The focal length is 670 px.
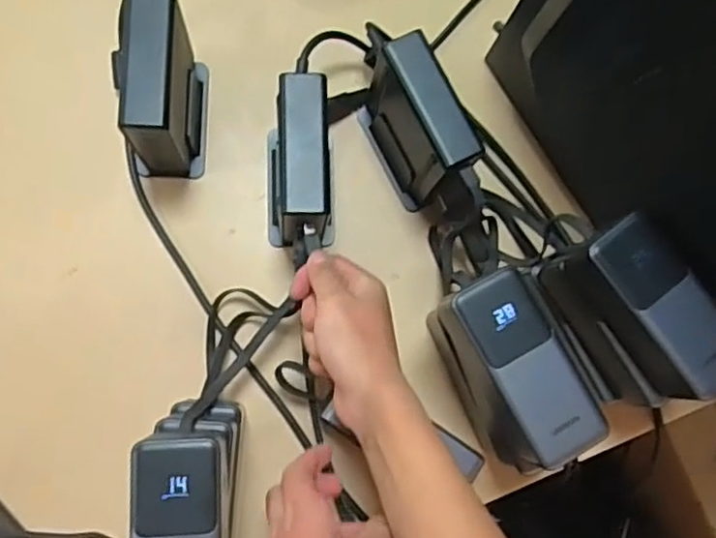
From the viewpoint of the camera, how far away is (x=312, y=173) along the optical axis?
0.477 meters

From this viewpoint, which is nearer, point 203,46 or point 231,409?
point 231,409

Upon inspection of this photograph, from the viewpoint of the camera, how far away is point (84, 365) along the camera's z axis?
0.593 meters

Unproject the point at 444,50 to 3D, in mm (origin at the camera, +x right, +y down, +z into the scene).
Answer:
(82, -206, 629)

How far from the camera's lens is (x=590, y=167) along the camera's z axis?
0.586 metres

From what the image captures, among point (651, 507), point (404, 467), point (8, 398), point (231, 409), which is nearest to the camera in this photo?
point (404, 467)

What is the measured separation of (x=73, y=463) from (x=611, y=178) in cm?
52.9

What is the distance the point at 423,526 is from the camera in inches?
14.58

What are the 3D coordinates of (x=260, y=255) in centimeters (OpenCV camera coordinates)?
(-8.4, -1.1, 57.6)

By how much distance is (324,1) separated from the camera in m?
0.621

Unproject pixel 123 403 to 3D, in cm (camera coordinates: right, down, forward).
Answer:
(-21.1, 12.0, 60.0)

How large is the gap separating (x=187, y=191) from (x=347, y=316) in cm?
23.5

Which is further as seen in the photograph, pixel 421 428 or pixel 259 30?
pixel 259 30

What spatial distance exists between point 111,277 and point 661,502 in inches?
36.02

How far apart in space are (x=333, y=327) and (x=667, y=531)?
2.890 feet

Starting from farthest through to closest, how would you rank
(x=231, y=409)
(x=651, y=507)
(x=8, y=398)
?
(x=651, y=507), (x=8, y=398), (x=231, y=409)

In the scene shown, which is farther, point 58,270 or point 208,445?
point 58,270

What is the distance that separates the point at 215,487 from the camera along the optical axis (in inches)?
15.99

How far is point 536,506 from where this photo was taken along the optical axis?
1230 millimetres

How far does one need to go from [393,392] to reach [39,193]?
387 mm

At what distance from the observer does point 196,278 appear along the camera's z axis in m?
0.566

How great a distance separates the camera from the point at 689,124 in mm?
504

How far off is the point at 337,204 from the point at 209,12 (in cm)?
21.2
